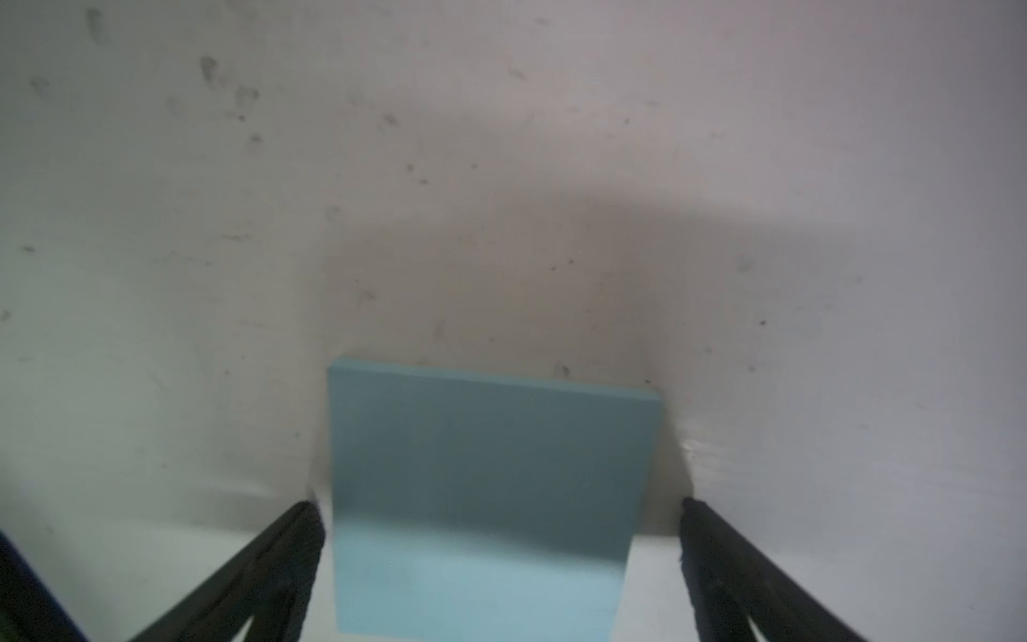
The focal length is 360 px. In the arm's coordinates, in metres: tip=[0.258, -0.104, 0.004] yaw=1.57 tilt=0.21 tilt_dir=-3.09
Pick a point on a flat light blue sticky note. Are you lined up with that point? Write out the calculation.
Flat light blue sticky note: pixel (490, 444)
Where the gripper would land: (508, 520)
Error right in the image ≈ -0.004 m
Error up in the image ≈ 0.025 m
Image right, in the arm's axes = (cos(yaw), sin(yaw)) = (cos(1.57), sin(1.57)) = (0.001, 1.000)
Image up, in the arm's axes = (-sin(yaw), cos(yaw)) = (-1.000, 0.001)
Move = error right × image right + error up × image up = -0.004 × (0.001, 1.000) + 0.025 × (-1.000, 0.001) = (-0.025, -0.004) m
Target = tip + move = (0.258, -0.104) + (-0.025, -0.004) = (0.233, -0.108) m
Length of the move = √((-0.025)² + (-0.004)²) = 0.025 m
Lined up (within 0.02 m)? 0.025 ≥ 0.02, so no
